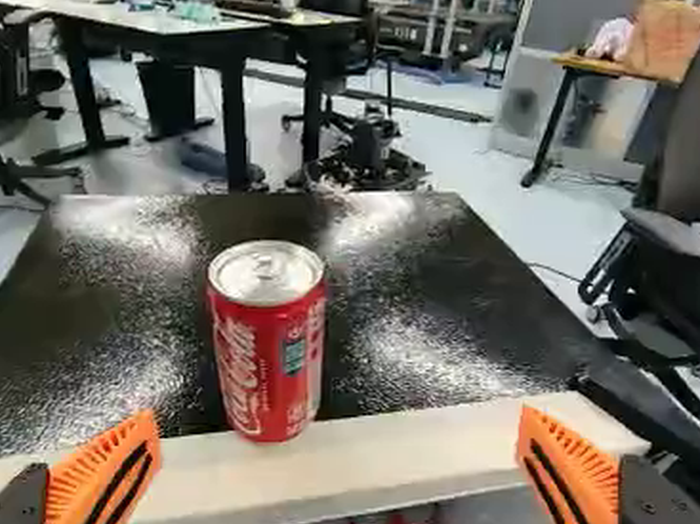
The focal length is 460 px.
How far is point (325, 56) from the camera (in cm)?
230.1
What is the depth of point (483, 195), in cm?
269.6
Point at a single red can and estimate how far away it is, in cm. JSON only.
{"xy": [266, 345], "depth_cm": 21.6}
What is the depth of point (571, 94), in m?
2.93
